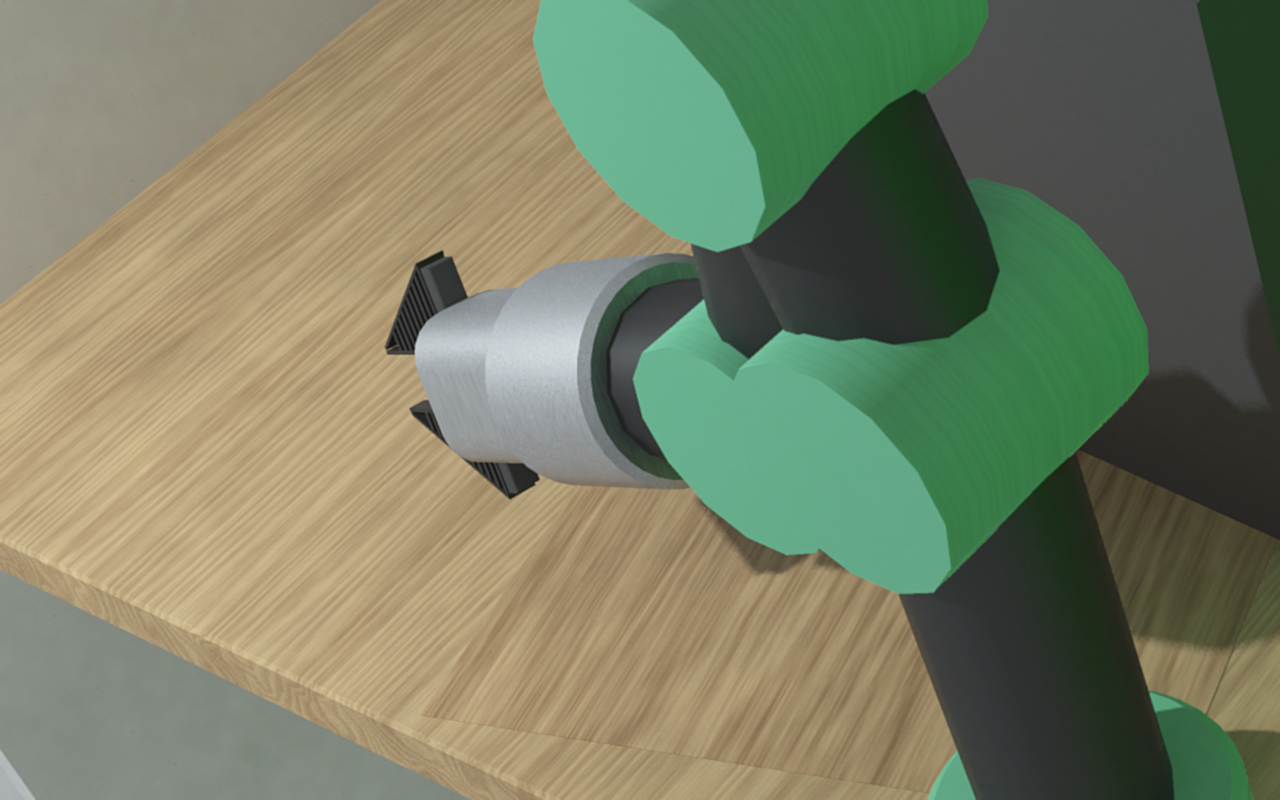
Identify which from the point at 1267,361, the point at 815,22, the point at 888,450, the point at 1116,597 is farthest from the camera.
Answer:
the point at 1267,361

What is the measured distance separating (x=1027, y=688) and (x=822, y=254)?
0.485 ft

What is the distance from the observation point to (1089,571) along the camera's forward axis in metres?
0.65

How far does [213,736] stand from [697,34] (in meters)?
0.98

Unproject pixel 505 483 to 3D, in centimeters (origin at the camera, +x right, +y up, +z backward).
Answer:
(-4.8, -3.0, -87.4)

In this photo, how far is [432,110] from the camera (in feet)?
4.24

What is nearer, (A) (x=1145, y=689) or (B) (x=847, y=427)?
(B) (x=847, y=427)

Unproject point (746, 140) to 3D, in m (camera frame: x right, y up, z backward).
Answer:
(0.024, 0.058, -0.546)

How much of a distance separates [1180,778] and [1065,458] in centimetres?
13.9

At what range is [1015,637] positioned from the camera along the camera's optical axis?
0.65 metres

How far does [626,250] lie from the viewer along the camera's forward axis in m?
1.12

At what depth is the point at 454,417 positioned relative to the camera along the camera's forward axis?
839 millimetres

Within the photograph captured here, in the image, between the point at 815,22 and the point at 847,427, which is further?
the point at 847,427

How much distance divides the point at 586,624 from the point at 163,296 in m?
0.41

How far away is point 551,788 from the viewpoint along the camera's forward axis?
2.817 ft

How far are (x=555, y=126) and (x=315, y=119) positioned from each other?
0.17 m

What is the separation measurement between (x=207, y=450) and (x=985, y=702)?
52.9cm

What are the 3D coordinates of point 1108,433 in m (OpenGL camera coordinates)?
(0.169, -0.012, -0.879)

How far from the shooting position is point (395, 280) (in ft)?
3.83

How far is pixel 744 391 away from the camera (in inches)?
24.58

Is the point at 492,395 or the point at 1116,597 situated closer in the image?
the point at 1116,597

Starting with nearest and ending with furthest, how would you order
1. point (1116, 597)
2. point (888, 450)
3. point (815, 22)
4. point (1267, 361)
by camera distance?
point (815, 22) → point (888, 450) → point (1116, 597) → point (1267, 361)

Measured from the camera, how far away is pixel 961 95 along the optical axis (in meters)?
0.82
